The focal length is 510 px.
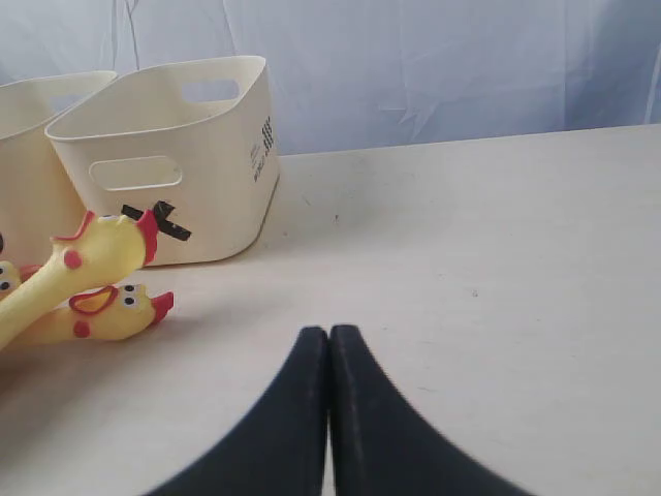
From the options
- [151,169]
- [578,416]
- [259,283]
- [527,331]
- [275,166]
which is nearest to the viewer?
[578,416]

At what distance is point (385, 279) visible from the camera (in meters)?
0.437

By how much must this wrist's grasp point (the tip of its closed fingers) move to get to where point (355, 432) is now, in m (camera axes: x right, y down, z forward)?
(0.004, -0.002, -0.046)

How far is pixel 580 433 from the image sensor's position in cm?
29.3

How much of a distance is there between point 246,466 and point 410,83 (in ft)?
2.442

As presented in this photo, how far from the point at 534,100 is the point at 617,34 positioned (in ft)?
0.419

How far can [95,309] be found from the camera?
0.382m

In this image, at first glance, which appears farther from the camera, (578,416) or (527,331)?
(527,331)

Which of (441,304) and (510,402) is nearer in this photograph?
(510,402)

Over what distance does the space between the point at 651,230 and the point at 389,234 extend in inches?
8.87

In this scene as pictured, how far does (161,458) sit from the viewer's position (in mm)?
316

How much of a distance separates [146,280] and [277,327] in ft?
0.515

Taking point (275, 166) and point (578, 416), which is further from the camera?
point (275, 166)

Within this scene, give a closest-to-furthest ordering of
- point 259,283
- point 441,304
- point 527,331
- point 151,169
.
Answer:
1. point 527,331
2. point 441,304
3. point 259,283
4. point 151,169

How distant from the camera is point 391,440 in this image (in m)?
0.071

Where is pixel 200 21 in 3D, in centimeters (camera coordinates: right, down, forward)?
(-18.8, -30.1, 75.3)

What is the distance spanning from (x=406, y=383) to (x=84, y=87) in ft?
1.835

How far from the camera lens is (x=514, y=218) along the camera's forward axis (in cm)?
49.0

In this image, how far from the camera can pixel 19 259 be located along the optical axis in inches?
20.02

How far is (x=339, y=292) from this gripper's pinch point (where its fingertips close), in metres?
0.310

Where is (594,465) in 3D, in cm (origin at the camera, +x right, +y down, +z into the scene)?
(14.3, 12.9, 27.6)

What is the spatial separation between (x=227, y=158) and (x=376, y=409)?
1.268ft

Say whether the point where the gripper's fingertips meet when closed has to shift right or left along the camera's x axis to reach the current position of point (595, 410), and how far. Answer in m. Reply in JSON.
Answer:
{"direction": "right", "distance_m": 0.158}

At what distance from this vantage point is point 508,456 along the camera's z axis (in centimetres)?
28.8

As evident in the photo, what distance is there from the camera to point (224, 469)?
64 mm

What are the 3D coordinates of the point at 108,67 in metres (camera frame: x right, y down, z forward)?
(-0.351, -0.252, 0.818)

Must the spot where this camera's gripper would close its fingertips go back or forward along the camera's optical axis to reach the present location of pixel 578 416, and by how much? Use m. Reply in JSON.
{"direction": "forward", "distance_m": 0.182}
